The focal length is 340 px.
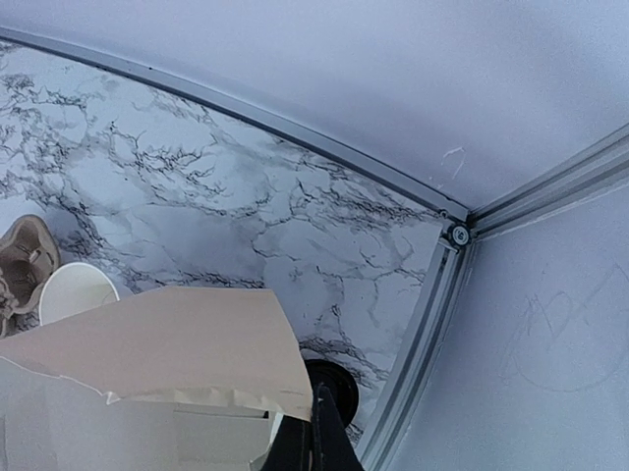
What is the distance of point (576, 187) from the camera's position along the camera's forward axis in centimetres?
26.4

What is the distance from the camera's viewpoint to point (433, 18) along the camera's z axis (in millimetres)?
215

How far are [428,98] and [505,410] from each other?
310 mm

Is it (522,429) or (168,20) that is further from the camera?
(168,20)

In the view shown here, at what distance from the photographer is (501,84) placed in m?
0.24

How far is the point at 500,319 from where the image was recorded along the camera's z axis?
0.33 metres

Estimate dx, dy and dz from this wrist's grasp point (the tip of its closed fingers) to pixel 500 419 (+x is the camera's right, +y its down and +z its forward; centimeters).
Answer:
(18.3, 12.5, 15.8)

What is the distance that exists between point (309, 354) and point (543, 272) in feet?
0.89

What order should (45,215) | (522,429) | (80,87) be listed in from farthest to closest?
(80,87), (45,215), (522,429)

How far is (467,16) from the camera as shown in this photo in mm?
200

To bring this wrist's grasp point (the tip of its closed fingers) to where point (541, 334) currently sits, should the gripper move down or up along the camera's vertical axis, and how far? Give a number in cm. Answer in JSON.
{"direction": "down", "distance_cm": 4.4}

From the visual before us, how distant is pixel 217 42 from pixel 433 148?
0.919ft

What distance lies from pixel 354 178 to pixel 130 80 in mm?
354

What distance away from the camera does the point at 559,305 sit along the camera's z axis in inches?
9.85

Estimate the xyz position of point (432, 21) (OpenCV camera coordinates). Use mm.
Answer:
(100, -167, 219)

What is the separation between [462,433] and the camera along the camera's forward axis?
28.9 cm

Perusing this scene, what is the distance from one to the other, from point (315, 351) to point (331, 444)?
0.31m

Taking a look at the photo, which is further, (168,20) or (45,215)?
(45,215)

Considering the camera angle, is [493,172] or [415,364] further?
[415,364]

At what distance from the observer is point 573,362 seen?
20.4cm

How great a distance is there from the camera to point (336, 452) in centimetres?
6.2

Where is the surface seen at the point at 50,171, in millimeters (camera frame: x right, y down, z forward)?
(-352, -86, 370)

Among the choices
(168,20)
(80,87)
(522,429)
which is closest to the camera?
(522,429)

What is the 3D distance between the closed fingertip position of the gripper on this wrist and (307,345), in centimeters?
28.0

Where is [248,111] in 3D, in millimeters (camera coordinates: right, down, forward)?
(-77, -161, 425)

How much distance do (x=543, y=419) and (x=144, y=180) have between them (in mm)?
488

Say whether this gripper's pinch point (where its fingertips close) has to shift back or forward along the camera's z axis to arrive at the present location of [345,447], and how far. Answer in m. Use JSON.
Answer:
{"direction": "back", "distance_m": 0.030}
